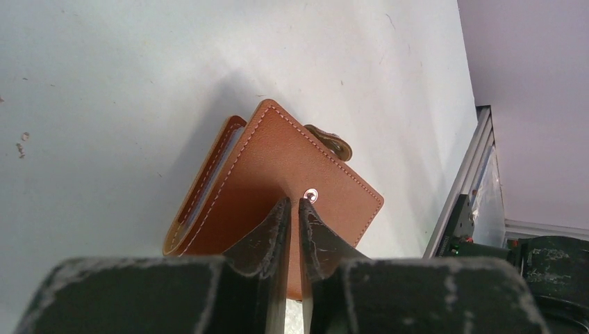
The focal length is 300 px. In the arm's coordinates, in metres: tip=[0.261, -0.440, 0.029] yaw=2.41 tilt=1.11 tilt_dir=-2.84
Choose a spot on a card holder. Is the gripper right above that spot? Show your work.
Card holder: at (271, 163)
Where the gripper would land: (263, 200)
Offset right in the image ≈ -0.016 m (measured parallel to the ground, though from here the point appears right of the landing spot)
Offset up in the image ≈ 0.021 m
Image right, in the arm's axes = (cos(yaw), sin(yaw)) = (cos(2.41), sin(2.41)) = (-0.744, 0.668)
Image up, in the arm's axes = (-sin(yaw), cos(yaw)) = (-0.668, -0.744)
Move = offset right × image right + offset up × image up = -0.016 × (-0.744, 0.668) + 0.021 × (-0.668, -0.744) = (-0.002, -0.026) m
New position = tip + move = (0.261, -0.440) + (-0.002, -0.026) = (0.259, -0.466) m
Length of the move = √((-0.002)² + (-0.026)²) = 0.026 m
Lined up (within 0.02 m)? 0.026 ≥ 0.02, so no
